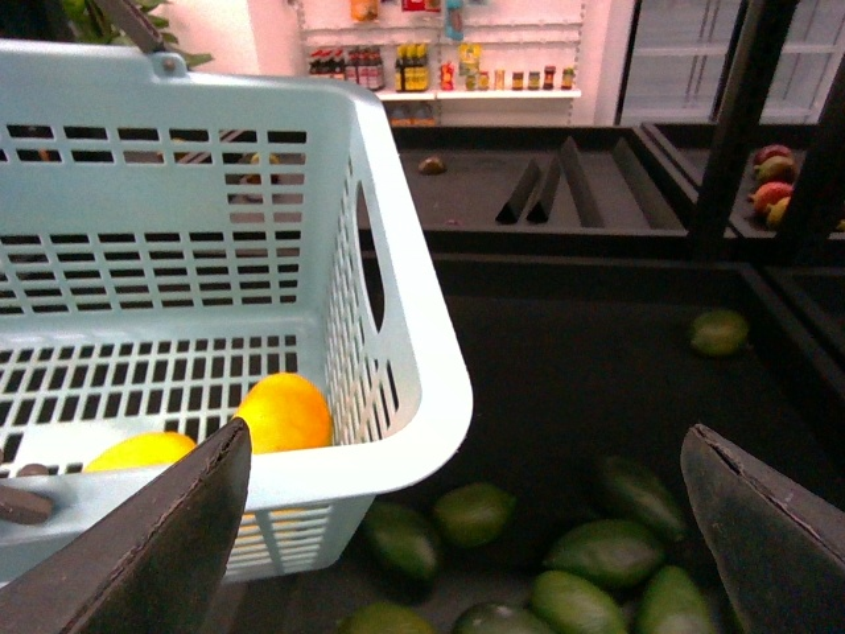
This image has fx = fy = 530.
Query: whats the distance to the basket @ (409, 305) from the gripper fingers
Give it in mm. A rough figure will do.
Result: Around 113 mm.
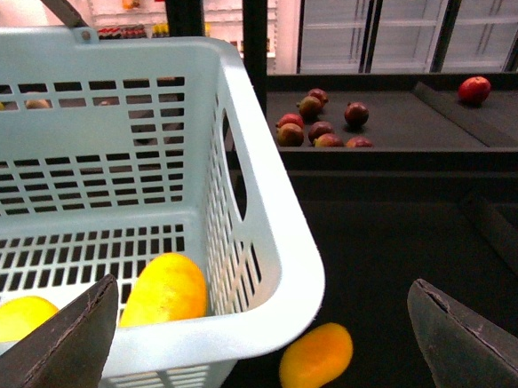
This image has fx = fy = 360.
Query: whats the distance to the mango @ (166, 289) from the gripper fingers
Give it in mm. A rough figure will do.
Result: Around 169 mm.
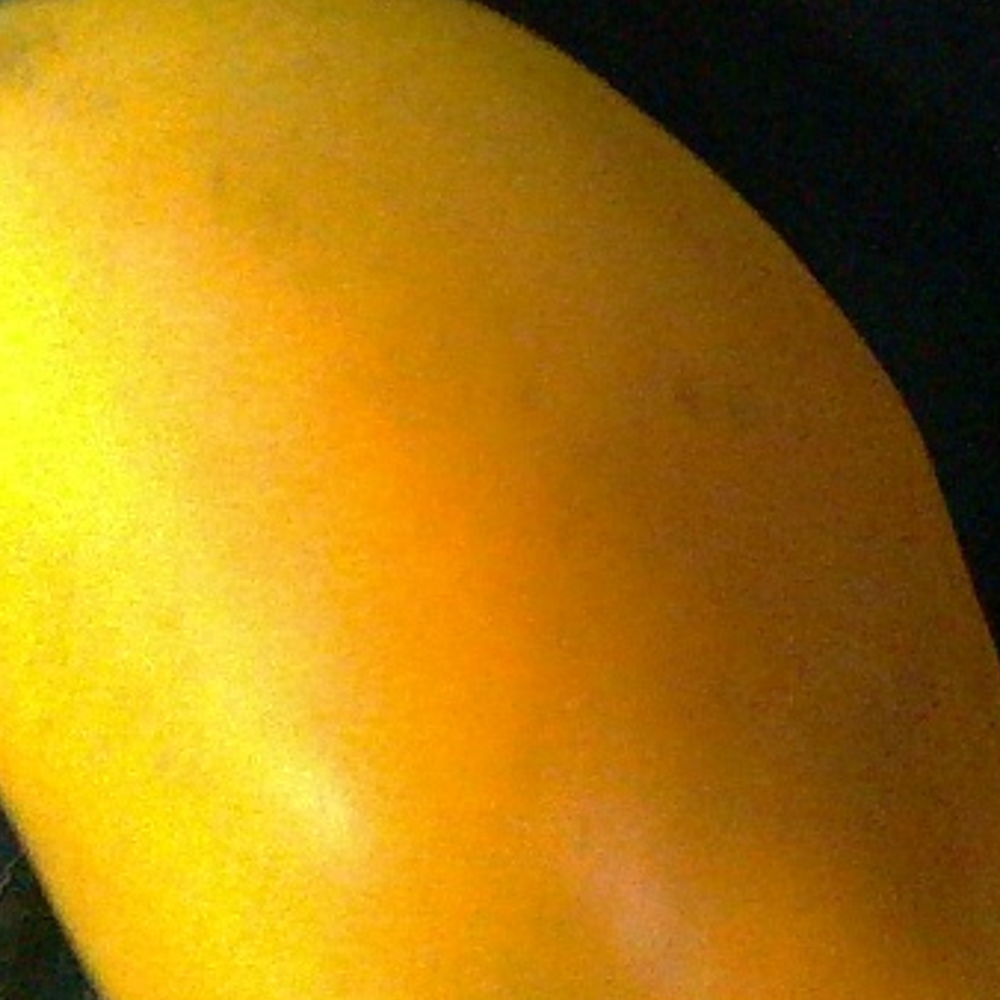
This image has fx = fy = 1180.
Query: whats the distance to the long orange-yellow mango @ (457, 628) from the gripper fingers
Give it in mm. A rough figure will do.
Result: Around 48 mm.
